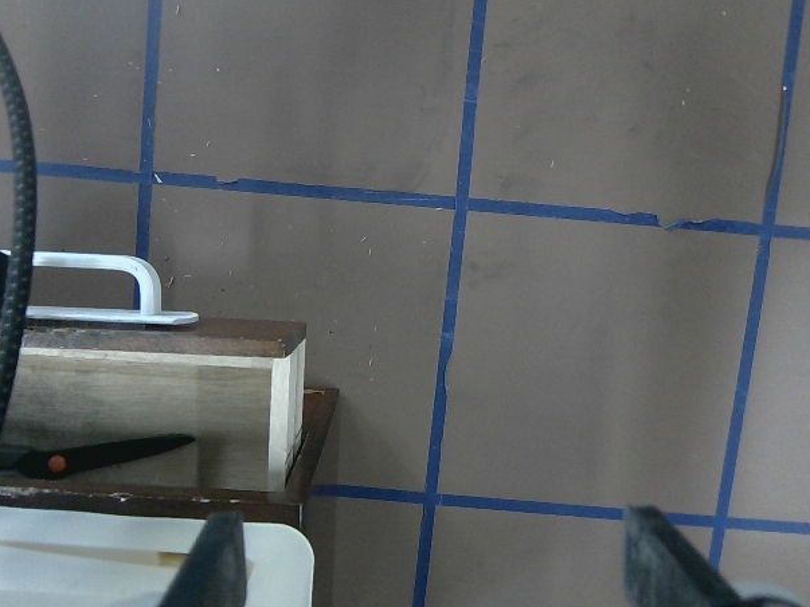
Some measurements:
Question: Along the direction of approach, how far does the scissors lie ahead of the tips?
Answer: approx. 18.5 centimeters

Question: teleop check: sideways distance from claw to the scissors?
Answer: left by 20.7 centimeters

